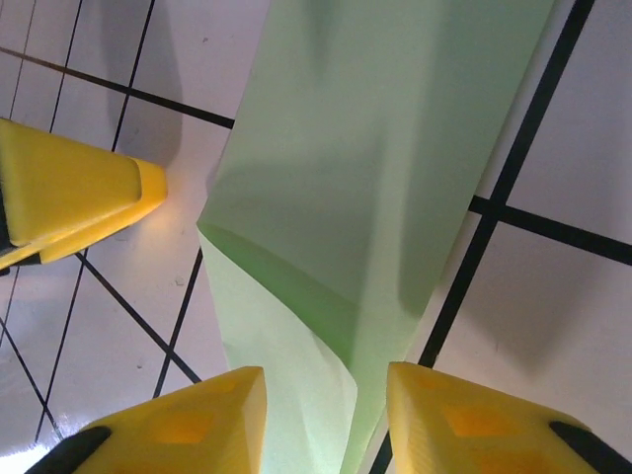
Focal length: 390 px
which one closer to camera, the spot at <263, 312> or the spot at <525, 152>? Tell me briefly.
Closer: the spot at <525, 152>

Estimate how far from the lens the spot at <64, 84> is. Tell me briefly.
Depth: 26.6 cm.

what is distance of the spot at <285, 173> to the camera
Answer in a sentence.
It's roughly 13.6 cm from the lens.

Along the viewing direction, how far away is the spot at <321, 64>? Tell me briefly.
Close to 13.0 cm.

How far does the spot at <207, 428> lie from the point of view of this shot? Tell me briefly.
Roughly 6.4 cm.

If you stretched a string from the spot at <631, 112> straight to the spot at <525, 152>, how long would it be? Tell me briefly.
2.0 cm

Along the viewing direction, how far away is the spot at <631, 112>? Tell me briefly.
Approximately 8.0 cm.

